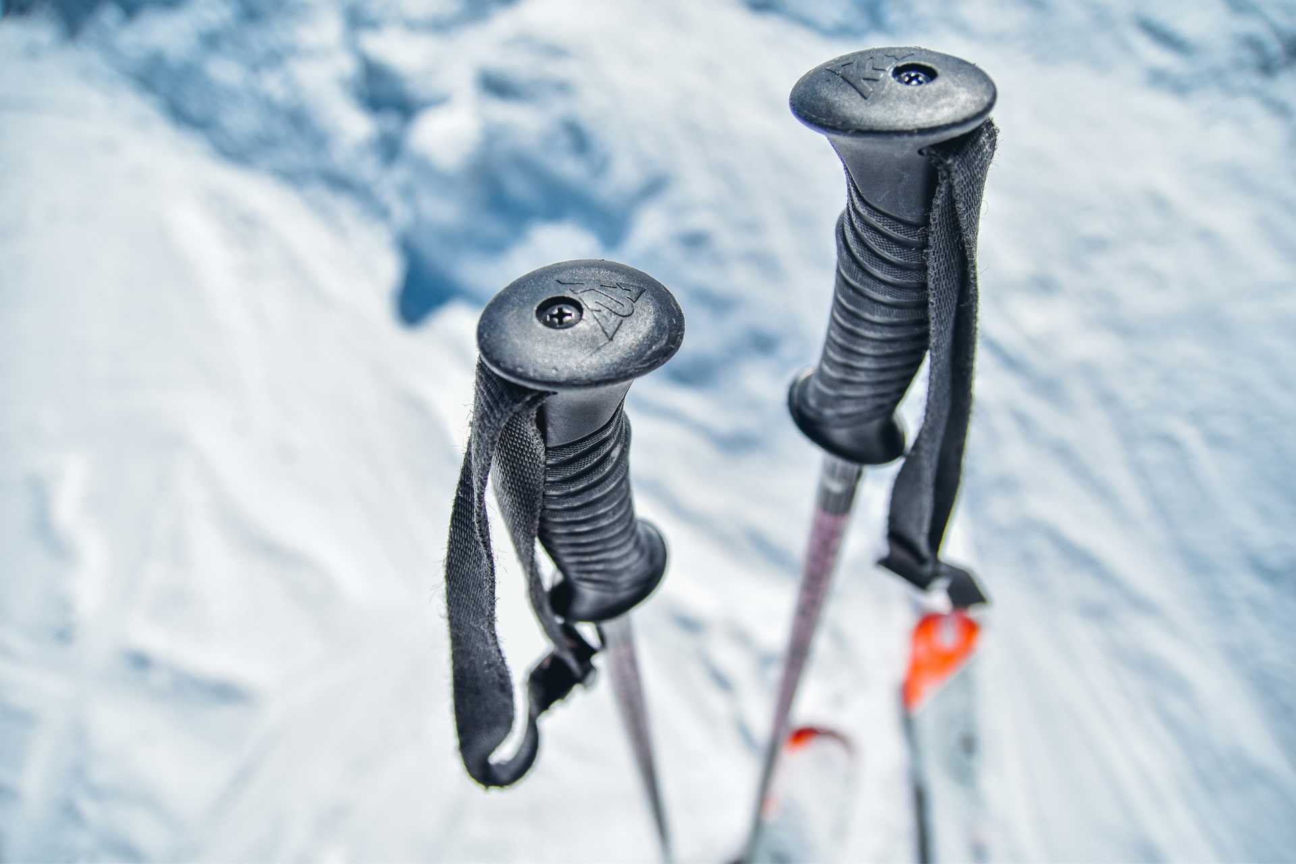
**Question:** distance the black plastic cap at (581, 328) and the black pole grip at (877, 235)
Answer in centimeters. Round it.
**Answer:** It's about 9 centimeters.

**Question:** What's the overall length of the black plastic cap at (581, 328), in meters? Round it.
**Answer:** It's 0.05 meters long.

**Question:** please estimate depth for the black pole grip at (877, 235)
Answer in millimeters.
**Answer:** About 286 millimeters from the camera.

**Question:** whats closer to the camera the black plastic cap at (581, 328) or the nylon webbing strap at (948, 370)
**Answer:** The black plastic cap is closest.

